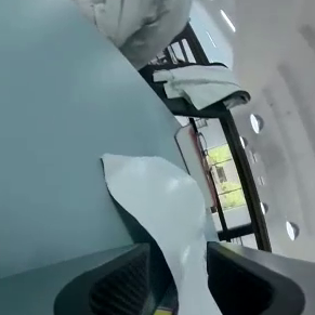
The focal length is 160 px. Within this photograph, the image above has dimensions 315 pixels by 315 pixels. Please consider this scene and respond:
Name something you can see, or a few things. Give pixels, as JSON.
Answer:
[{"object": "curled white sheet", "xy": [160, 202]}]

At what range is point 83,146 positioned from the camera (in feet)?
0.426

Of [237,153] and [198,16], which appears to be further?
[198,16]

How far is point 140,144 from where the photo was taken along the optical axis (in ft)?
0.778

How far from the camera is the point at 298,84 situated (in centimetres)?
294.3

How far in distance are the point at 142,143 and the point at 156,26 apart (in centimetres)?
43.1

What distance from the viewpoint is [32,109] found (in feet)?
0.302

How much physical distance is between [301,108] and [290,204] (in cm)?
351.4

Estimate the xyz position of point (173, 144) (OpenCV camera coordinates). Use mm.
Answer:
(42, -35, 430)

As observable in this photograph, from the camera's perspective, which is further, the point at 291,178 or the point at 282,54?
the point at 291,178

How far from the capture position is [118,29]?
0.375 metres

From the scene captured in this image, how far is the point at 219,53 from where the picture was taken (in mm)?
4311

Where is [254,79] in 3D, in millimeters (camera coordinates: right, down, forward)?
(2817, -2388, 4109)

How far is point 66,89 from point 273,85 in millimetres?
5561

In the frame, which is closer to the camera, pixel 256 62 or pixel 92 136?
pixel 92 136

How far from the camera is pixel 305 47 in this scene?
7.318 feet

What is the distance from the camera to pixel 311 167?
10.713 feet

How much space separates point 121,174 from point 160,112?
0.296 metres
